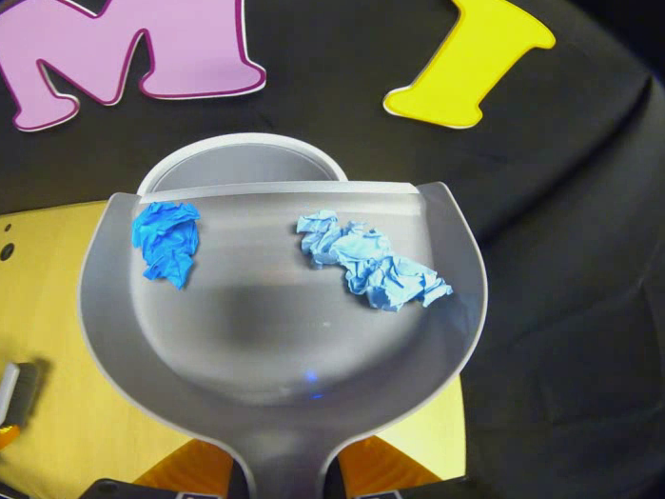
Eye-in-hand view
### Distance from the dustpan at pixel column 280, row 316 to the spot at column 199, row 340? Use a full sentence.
The distance from the spot at column 199, row 340 to the dustpan at pixel column 280, row 316 is 4.8 cm.

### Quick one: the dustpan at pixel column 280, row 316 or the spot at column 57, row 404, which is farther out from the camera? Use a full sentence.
Between the spot at column 57, row 404 and the dustpan at pixel column 280, row 316, the greater distance from the camera belongs to the spot at column 57, row 404.

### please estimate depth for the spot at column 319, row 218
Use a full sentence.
The camera is separated from the spot at column 319, row 218 by 18.1 cm.

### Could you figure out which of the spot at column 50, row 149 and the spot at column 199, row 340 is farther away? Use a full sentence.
Of the spot at column 50, row 149 and the spot at column 199, row 340, the one with the larger depth is the spot at column 50, row 149.

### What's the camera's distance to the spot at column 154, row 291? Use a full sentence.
The photo places the spot at column 154, row 291 at a depth of 15.6 cm.

